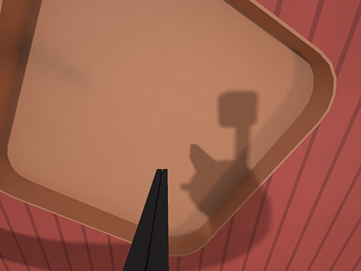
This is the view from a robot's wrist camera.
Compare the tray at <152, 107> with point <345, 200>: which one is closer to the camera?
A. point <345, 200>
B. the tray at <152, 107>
B
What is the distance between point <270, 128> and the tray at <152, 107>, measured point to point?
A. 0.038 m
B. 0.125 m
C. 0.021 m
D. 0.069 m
B
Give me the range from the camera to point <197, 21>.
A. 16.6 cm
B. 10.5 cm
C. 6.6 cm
A
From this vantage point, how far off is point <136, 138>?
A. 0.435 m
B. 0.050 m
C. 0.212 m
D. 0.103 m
C
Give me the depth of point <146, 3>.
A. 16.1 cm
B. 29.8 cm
A
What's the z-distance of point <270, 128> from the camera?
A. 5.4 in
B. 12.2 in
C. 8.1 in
C
